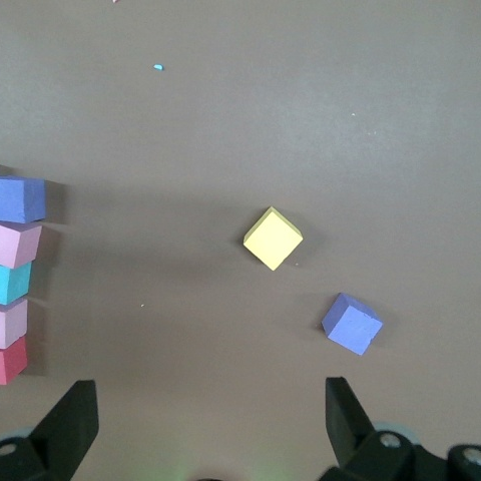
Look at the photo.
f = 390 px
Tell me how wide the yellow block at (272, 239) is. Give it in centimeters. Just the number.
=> 6.3
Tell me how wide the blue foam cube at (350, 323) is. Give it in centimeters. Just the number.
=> 7.3
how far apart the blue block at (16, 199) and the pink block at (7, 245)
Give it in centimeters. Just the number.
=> 7.0
